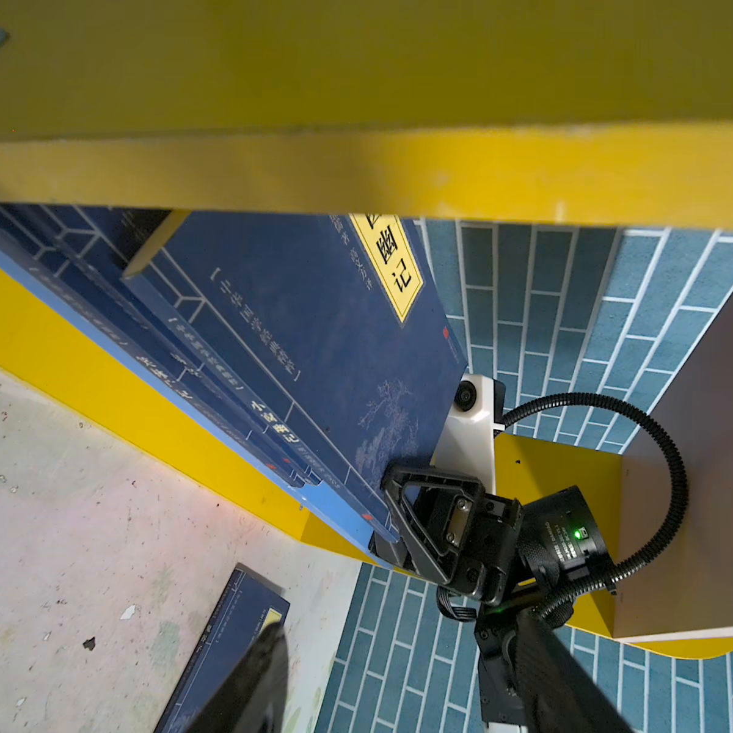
**Question:** Determine the displacement, expressed in the gripper frame, that brings the fingertips to the navy book located at 302,303. Give it in inches.
**Answer:** 1.4 left, 1.9 up and 3.0 forward

